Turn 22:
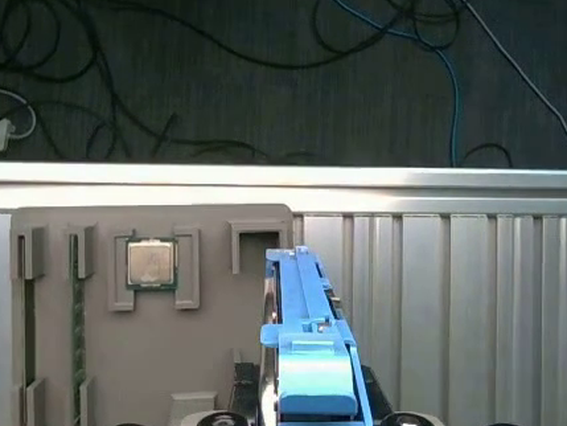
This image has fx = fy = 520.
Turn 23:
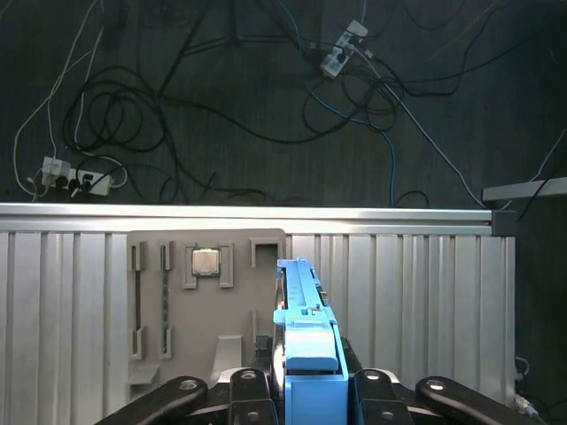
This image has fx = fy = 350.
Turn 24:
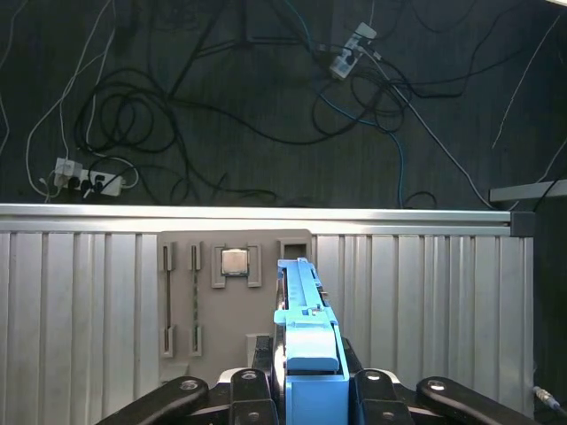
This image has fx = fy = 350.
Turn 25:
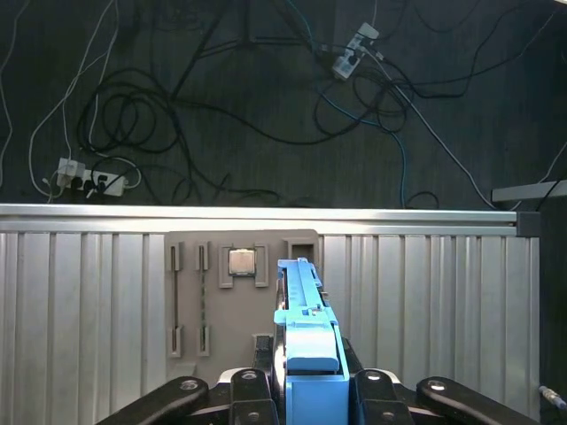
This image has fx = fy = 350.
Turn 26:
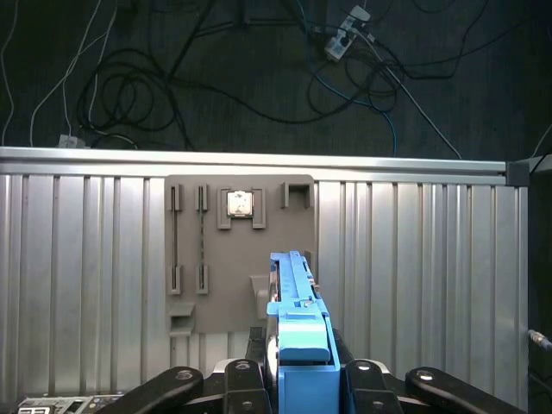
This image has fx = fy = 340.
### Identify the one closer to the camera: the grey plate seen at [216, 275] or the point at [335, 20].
The grey plate seen at [216, 275].

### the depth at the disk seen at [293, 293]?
15.0 centimeters.

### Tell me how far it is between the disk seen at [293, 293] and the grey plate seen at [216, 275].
33.4 centimeters.

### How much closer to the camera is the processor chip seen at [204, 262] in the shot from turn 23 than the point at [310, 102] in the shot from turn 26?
89.7 centimeters.

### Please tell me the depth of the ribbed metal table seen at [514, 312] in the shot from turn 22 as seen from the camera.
43.0 centimeters.

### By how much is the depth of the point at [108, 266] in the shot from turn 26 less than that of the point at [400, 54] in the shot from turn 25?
90.7 centimeters.

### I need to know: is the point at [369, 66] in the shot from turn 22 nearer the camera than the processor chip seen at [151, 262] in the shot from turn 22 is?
No.

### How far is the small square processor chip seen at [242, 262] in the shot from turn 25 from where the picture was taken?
46.2 centimeters.

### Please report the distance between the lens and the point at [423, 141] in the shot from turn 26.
138.8 centimeters.

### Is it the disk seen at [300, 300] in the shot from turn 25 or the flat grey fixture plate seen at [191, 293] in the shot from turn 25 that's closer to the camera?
The disk.

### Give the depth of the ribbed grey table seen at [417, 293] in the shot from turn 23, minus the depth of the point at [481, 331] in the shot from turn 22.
6.9 centimeters.

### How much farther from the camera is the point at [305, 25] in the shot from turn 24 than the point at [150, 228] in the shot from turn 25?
86.2 centimeters.

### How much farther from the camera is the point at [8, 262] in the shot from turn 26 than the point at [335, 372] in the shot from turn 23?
33.8 centimeters.

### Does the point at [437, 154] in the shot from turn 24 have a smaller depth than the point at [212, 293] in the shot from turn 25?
No.

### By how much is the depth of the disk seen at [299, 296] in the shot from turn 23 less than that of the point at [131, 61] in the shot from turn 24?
113.0 centimeters.

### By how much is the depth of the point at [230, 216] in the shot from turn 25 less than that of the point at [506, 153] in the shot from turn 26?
94.0 centimeters.

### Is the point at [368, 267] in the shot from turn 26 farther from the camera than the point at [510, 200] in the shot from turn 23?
No.

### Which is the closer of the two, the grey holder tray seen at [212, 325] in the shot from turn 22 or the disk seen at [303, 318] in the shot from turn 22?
The disk.

